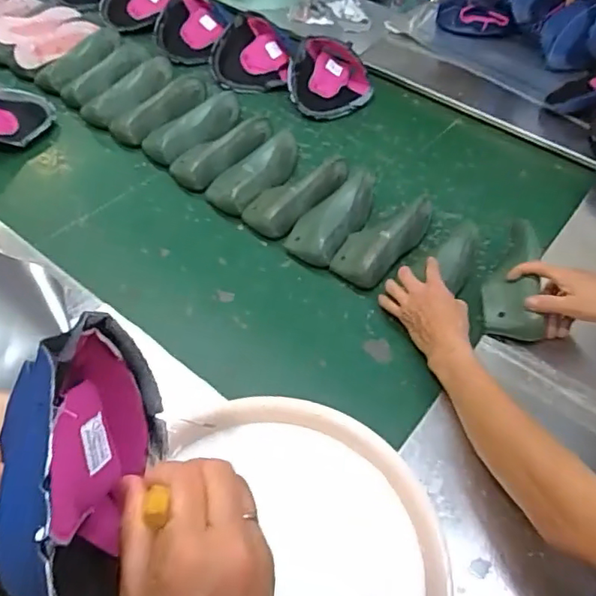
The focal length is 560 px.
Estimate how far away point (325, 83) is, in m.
1.10
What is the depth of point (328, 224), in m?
0.89
